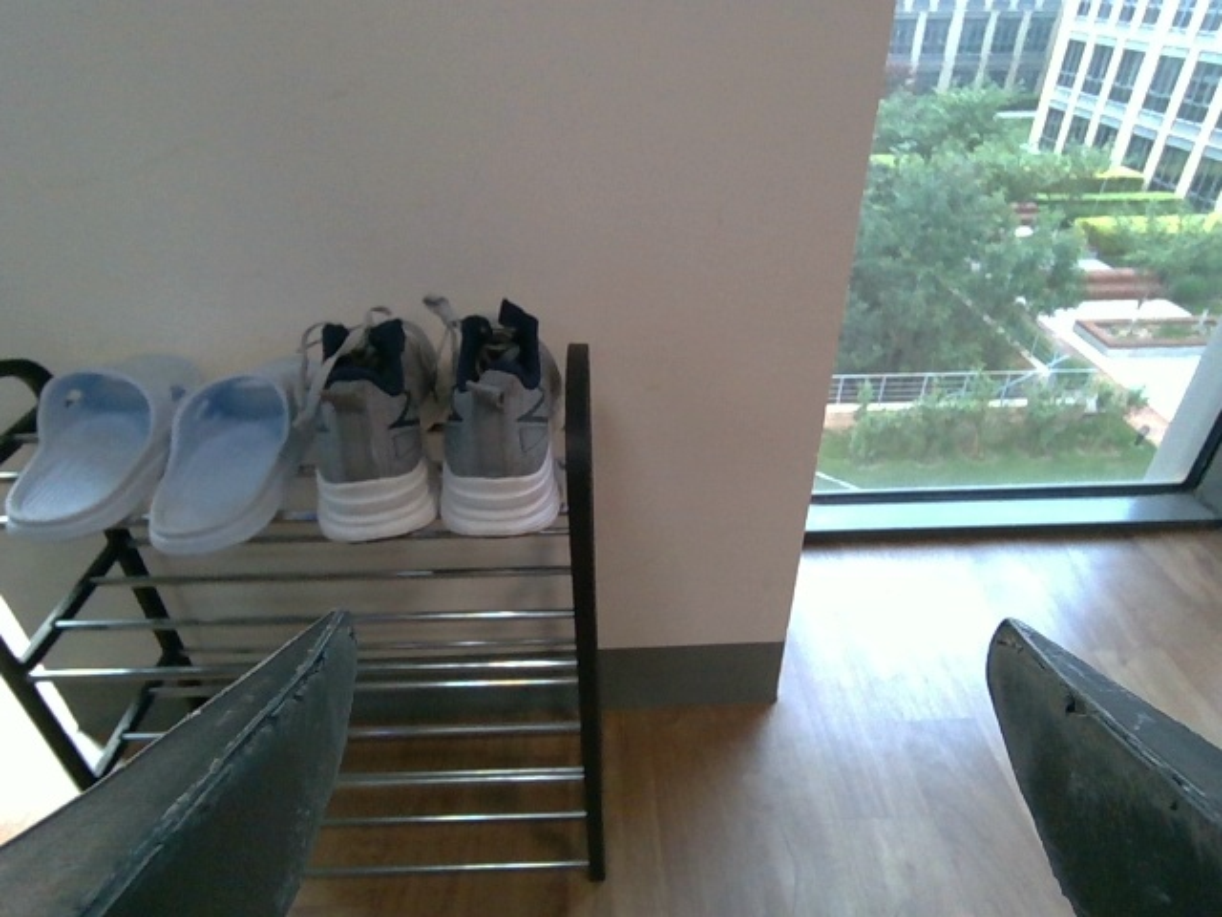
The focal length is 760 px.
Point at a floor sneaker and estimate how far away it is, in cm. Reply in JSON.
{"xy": [375, 381], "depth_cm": 50.6}
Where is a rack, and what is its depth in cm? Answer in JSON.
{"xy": [472, 763], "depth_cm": 94.2}
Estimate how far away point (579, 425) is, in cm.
52.8
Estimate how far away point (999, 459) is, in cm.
126.4
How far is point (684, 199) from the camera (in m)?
0.604
